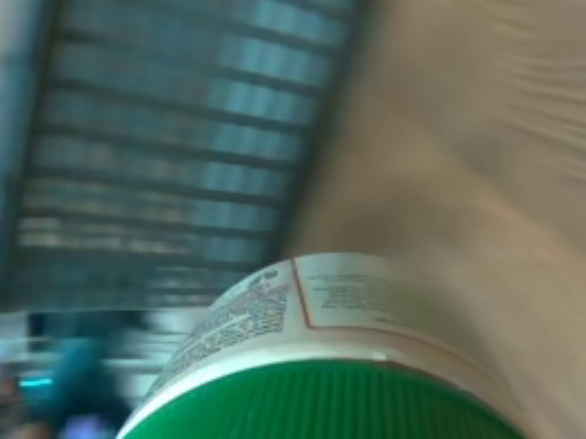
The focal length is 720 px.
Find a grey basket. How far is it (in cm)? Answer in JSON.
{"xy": [189, 27], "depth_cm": 53.5}
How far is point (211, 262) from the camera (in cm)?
67.6
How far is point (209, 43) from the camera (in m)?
0.549
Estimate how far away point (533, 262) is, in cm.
42.1
